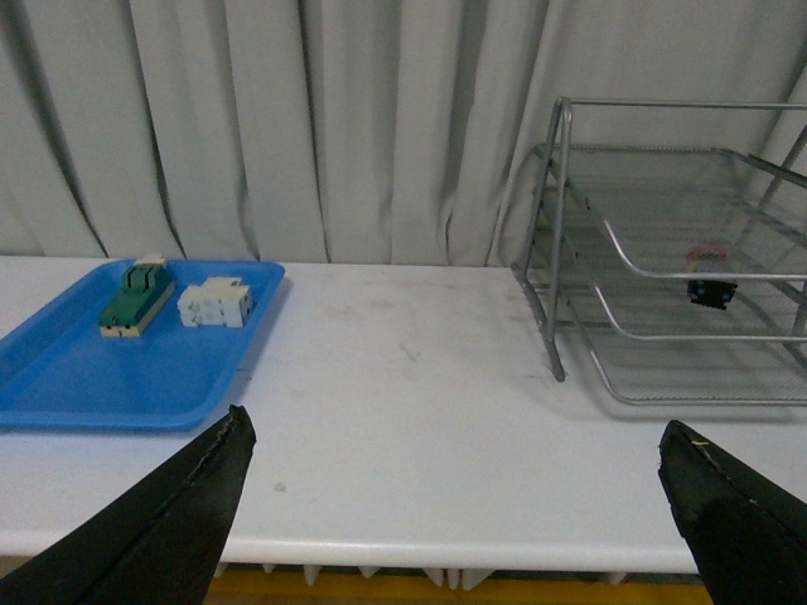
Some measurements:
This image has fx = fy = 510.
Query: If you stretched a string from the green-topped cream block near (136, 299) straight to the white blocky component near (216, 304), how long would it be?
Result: My estimate is 10.2 cm.
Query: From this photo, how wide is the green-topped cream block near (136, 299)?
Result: It's about 5.7 cm across.
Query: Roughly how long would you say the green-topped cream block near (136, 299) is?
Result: It's about 11.3 cm long.
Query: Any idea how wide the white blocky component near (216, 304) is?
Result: Around 8.3 cm across.
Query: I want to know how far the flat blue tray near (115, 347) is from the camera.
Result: The flat blue tray near (115, 347) sits about 57.3 cm away.
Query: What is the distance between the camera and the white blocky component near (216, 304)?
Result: Approximately 58.5 cm.
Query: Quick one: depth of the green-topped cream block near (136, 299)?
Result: It's roughly 59.8 cm from the lens.
